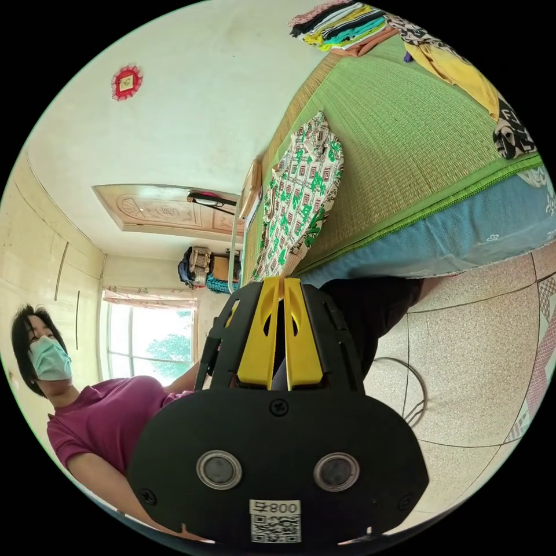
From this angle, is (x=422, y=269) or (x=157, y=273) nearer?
(x=422, y=269)

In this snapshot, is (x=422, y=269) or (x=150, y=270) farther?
(x=150, y=270)

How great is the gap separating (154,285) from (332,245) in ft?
12.170

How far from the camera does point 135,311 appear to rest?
279.6cm

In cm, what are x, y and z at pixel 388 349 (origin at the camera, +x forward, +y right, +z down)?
(68.9, 58.3, 34.8)

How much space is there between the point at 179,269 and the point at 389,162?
123.10 inches

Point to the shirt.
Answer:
(301, 191)

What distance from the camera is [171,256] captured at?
2.958 metres

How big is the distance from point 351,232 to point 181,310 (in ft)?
11.875

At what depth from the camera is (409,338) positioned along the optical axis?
0.591 m

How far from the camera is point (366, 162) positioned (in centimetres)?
24.9

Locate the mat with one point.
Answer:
[405, 145]

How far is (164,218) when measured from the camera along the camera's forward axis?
1892 millimetres

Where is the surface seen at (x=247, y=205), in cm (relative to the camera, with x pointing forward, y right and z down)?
(114.4, -22.6, -59.1)

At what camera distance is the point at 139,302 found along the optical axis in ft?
8.656

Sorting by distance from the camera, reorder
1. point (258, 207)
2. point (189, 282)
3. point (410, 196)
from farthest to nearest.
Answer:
point (189, 282), point (258, 207), point (410, 196)

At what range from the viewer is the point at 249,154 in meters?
1.063

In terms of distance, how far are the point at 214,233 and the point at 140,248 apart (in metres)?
1.670

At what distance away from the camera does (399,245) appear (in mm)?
218
